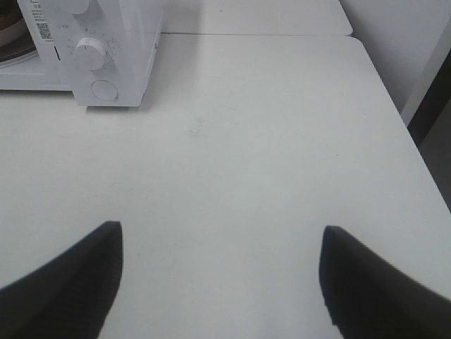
Question: the round button, width
[centimeters] A rough figure will do.
Answer: 4 centimeters

Question: Estimate the camera's range to the round button. [centimeters] A rough figure will do.
Answer: 50 centimeters

